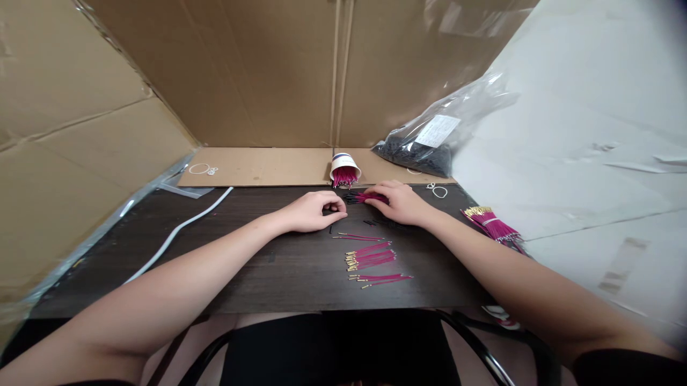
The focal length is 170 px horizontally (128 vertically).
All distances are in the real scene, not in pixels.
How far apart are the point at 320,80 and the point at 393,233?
446 millimetres

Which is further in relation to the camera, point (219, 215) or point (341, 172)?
point (341, 172)

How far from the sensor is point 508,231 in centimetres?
32.9

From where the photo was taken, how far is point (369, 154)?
526 millimetres

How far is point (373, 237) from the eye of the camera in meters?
0.335

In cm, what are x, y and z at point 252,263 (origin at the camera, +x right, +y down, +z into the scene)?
(-14.6, 15.6, 29.2)

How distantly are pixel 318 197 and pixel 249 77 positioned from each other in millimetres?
351

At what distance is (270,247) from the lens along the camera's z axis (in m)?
0.313

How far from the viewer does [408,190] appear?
33.9cm

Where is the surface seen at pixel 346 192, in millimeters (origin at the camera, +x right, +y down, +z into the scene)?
(23, -4, 411)

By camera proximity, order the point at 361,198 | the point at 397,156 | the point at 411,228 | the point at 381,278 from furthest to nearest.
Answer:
the point at 397,156
the point at 361,198
the point at 411,228
the point at 381,278

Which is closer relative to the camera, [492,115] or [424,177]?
[492,115]

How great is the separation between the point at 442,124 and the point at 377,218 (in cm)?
30.2

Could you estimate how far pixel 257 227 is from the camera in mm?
273

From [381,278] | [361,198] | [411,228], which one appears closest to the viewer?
[381,278]

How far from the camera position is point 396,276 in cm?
28.2

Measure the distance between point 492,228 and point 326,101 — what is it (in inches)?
20.30

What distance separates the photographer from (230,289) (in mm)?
263

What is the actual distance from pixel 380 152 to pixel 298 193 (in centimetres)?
28.6

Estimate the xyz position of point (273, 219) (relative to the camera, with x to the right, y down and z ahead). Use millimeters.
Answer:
(-108, 57, 288)

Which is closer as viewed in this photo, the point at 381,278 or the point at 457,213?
the point at 381,278

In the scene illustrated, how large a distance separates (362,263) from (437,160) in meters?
0.371

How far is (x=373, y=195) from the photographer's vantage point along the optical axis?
40.5 cm
